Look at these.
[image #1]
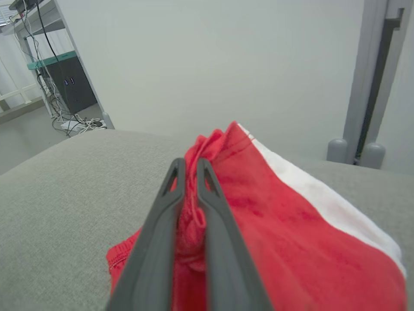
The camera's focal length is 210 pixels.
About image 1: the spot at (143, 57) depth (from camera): 68.5 cm
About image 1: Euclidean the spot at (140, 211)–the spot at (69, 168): 21.0 cm
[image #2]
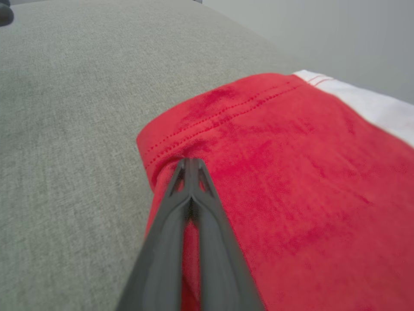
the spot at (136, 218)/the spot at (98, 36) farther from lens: The spot at (98, 36)
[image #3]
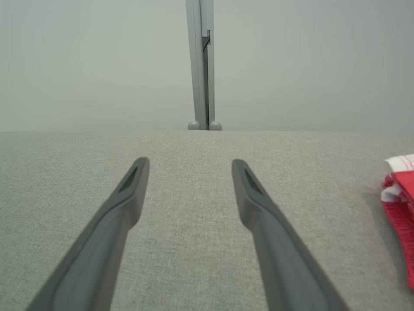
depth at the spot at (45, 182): 26.5 cm
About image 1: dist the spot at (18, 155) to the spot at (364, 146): 217.6 cm
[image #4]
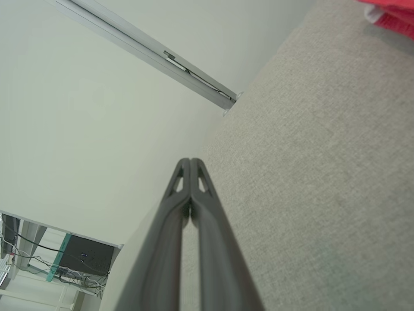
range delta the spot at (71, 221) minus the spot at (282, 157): 78.9 cm
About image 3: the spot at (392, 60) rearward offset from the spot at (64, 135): 11.5 cm
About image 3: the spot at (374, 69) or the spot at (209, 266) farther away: The spot at (374, 69)
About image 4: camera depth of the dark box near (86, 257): 177.9 cm
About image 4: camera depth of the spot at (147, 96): 65.7 cm
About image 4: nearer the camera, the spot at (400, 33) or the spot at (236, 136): The spot at (400, 33)
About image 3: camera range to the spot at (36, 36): 58.4 cm
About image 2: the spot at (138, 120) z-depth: 14.4 cm
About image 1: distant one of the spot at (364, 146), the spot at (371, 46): The spot at (364, 146)
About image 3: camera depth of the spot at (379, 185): 24.9 cm
